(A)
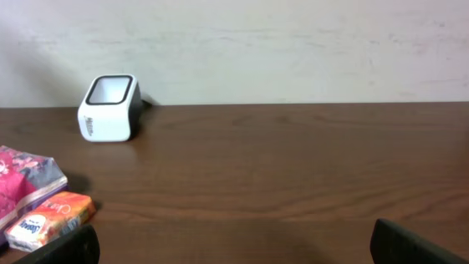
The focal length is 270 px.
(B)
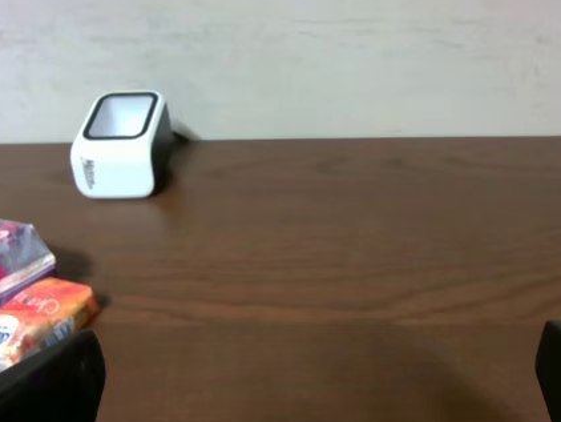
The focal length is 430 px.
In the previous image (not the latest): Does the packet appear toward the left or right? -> left
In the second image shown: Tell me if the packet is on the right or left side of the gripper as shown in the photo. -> left
